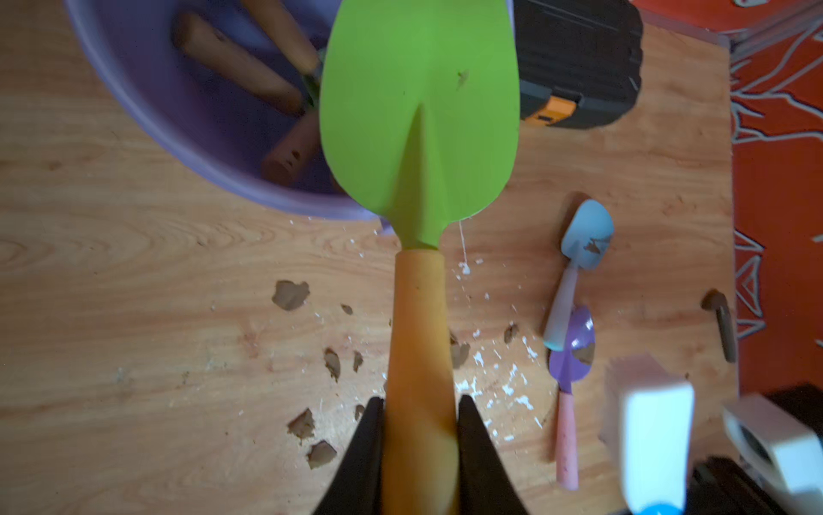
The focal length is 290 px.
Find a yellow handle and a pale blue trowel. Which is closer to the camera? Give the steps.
Yellow handle: pixel (421, 467), depth ~ 6.2 cm
Pale blue trowel: pixel (587, 238), depth ~ 40.8 cm
Depths: 6.2 < 40.8
Closer: yellow handle
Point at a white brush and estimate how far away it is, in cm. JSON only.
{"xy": [650, 398], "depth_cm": 15.9}
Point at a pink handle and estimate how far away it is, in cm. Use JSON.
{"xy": [567, 430], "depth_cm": 37.4}
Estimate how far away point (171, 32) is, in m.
0.164
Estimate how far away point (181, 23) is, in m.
0.162
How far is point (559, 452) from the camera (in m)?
0.372
